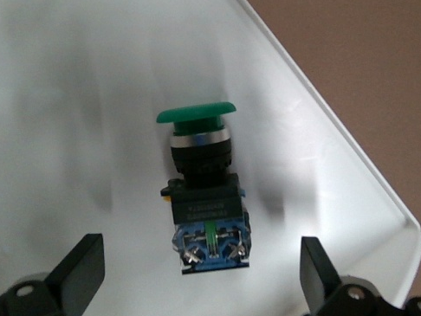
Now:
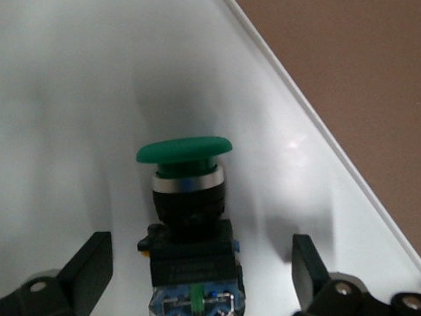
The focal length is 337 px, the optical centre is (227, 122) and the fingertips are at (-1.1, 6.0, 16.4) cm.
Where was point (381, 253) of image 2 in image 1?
[368, 198]
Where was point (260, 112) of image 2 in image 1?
[260, 82]
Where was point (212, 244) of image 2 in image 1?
[222, 188]
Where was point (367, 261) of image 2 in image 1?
[356, 206]
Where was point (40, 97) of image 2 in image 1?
[66, 82]
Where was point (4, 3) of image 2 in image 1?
[32, 2]
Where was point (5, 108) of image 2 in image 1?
[37, 93]
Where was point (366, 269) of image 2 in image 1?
[355, 212]
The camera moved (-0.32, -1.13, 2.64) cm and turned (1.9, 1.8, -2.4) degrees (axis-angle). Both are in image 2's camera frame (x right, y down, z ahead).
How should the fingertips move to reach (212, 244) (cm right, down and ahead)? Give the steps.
Same point in image 1: (222, 188)
Lens distortion: small
Corrected for the turn = (222, 188) rotated by (-1.9, -1.8, 2.4) degrees = (208, 199)
Disparity in y = 199 − 244 = -45 px
Pixels from centre = 199 − 122 = 77 px
Depth = (focal length × move down − pixels from centre × move ahead) ÷ disparity = (337 × (-1.13) − 77 × 2.64) ÷ (-45) = (-380.81 − 203.28) ÷ (-45) = -584.09 ÷ (-45) = 13.0 cm
Right of the camera = (x − centre x) × depth ÷ focal length = (212 − 227) × 13.0 ÷ 337 = -0.6 cm
Down from the camera = (y − centre y) × depth ÷ focal length = (244 − 122) × 13.0 ÷ 337 = 4.7 cm
From the fingertips = (right, down, depth) − fingertips = (-0.6, 4.7, 13.0) − (-1.1, 6.0, 16.4) = (0.5, -1.3, -3.4) cm
Would the fingertips close on that exact spot? maybe
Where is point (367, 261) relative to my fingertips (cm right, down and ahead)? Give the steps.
Same point in image 1: (356, 206)
Lens distortion: small
Corrected for the turn = (356, 206) rotated by (-1.9, -1.8, 2.4) degrees = (341, 222)
Disparity in y = 222 − 261 = -39 px
Pixels from centre = 222 − 122 = 100 px
Depth = (focal length × move down − pixels from centre × move ahead) ÷ disparity = (337 × (-1.13) − 100 × 2.64) ÷ (-39) = (-380.81 − 264) ÷ (-39) = -644.81 ÷ (-39) = 16.5 cm
Right of the camera ≈ 7.0 cm
Down from the camera ≈ 6.9 cm
From the fingertips = (right, down, depth) − fingertips = (7.0, 6.9, 16.5) − (-1.1, 6.0, 16.4) = (8.1, 0.9, 0.1) cm
Would the fingertips close on that exact spot? no
